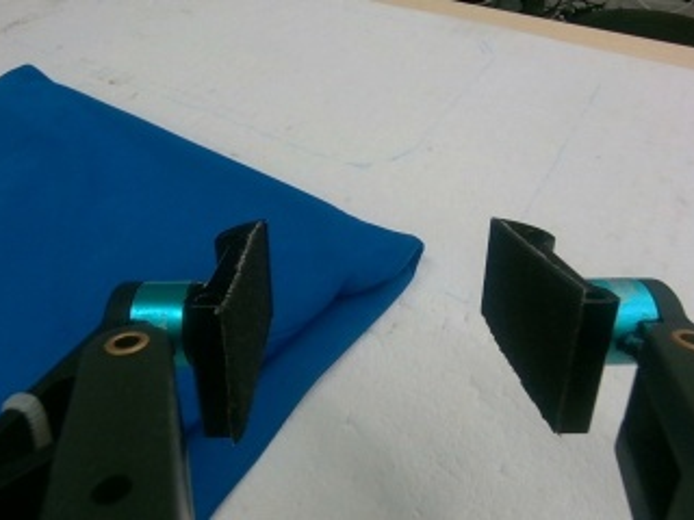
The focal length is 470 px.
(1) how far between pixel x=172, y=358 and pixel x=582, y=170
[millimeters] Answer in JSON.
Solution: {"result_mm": 246}
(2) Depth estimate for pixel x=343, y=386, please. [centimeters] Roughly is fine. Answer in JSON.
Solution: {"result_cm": 18}
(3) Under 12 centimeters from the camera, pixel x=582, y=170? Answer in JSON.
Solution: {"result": false}
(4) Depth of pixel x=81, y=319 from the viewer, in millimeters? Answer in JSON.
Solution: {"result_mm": 196}
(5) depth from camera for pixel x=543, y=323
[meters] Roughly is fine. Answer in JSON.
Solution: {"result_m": 0.09}
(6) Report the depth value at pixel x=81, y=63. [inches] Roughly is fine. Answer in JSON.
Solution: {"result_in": 14}
